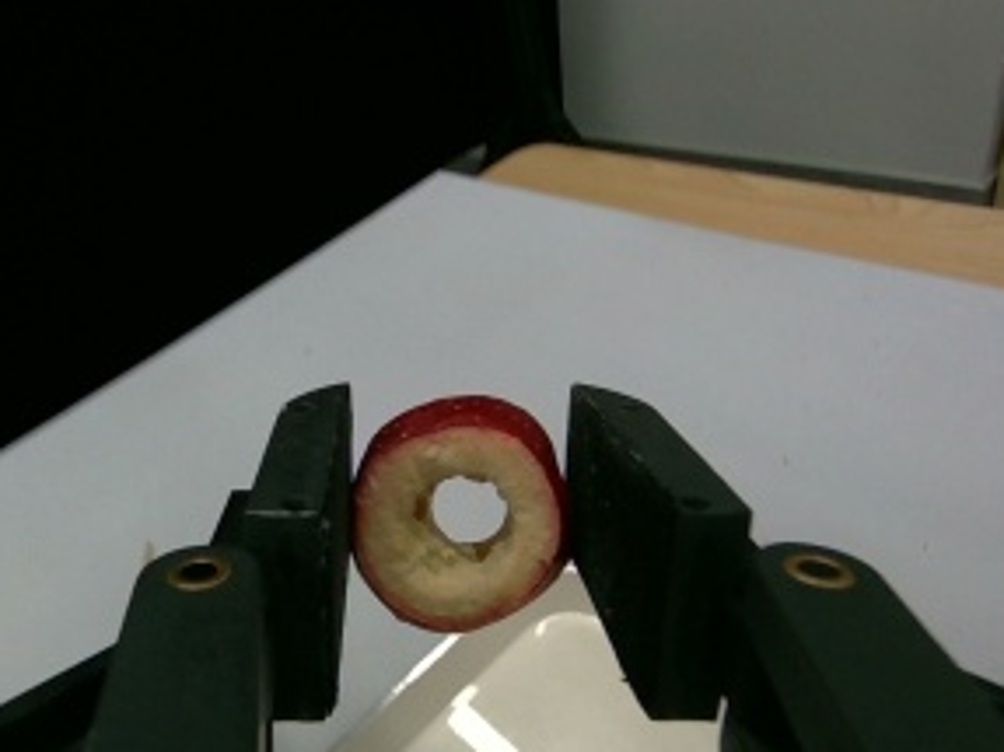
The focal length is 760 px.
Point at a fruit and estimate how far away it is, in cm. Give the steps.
Location: (449, 582)
Opposite edges: (460, 396), (460, 631)
Apparent span = 631 − 396 = 235 px
Actual span ≈ 2.6 cm
Distance = focal length × actual span ÷ apparent span = 760 × 2.6 ÷ 235 = 8.4 cm
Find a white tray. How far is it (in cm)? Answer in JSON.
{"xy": [512, 732], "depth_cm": 24.3}
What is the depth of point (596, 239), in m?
0.460
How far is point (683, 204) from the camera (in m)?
0.491
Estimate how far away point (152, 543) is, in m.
0.368
